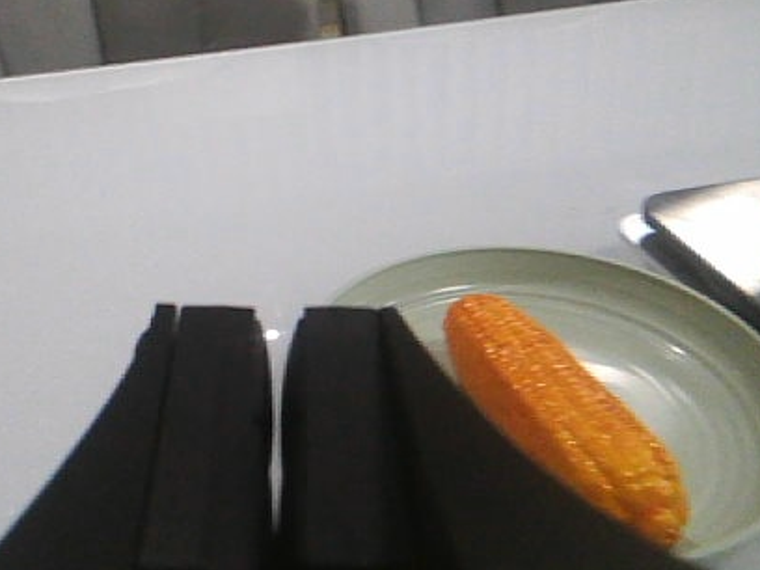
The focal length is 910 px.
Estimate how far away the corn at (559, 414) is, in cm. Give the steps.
True size ≈ 12.7 cm
Endpoints: (451, 306), (680, 535)
Size in pixels = √((680 − 451)² + (535 − 306)²) = 324 px
Depth = focal length × true size ÷ size in pixels = 910 × 12.7 ÷ 324 = 35.7 cm
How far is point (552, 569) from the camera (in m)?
0.066
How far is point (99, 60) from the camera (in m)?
1.143
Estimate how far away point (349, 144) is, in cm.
66.6
